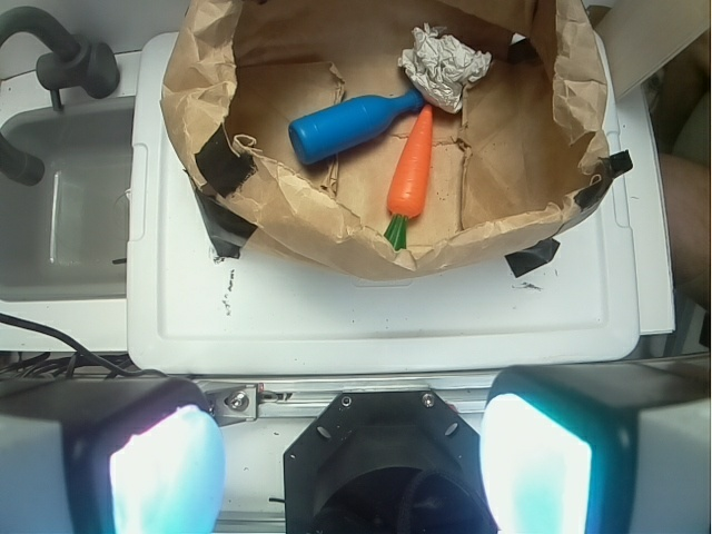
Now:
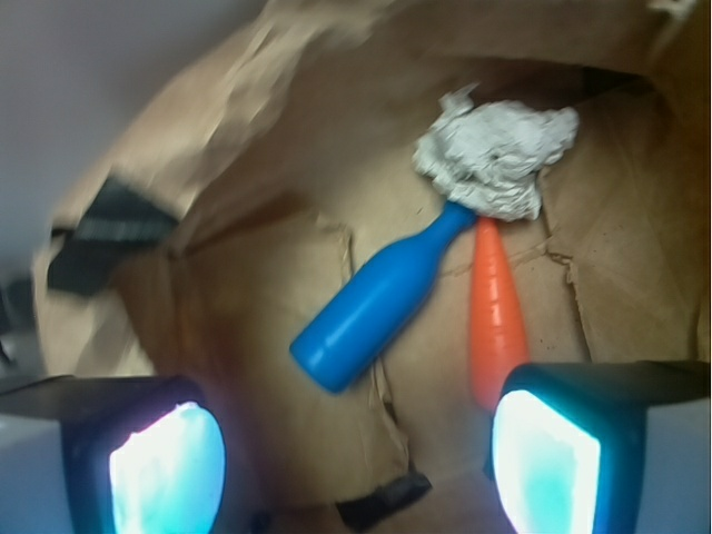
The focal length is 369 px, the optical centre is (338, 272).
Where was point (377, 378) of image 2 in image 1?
[332, 173]
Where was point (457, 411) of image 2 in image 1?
[373, 215]
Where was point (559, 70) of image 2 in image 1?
[495, 41]
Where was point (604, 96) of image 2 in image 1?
[517, 65]
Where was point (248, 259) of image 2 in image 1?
[275, 85]
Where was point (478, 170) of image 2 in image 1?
[431, 67]
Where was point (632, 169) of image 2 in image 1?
[520, 112]
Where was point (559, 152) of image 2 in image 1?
[477, 76]
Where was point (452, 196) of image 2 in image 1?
[412, 77]
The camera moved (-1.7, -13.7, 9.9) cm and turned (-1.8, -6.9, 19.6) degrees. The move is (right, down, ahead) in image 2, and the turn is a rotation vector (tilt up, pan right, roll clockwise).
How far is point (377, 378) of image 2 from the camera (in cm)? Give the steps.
Match in image 1: (332, 173)
Lens distortion: small
Corrected for the turn = (332, 173) rotated by (1.8, 6.9, -19.6) degrees = (341, 161)
Parallax in y = 161 - 378 = -217 px
Pixels from centre = 161 - 272 = -111 px
Depth = (focal length · move down - pixels from centre · move ahead) / parallax = (369 · (-13.7) - (-111) · 9.9) / (-217) = (-5055.3 - (-1098.9)) / (-217) = -3956.4 / (-217) = 18.2 cm
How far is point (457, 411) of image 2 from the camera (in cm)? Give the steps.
Match in image 1: (373, 215)
Lens distortion: small
Corrected for the turn = (373, 215) rotated by (1.8, 6.9, -19.6) degrees = (394, 186)
Parallax in y = 186 - 411 = -225 px
Pixels from centre = 186 - 272 = -86 px
Depth = (focal length · move down - pixels from centre · move ahead) / parallax = (369 · (-13.7) - (-86) · 9.9) / (-225) = (-5055.3 - (-851.4)) / (-225) = -4203.9 / (-225) = 18.7 cm
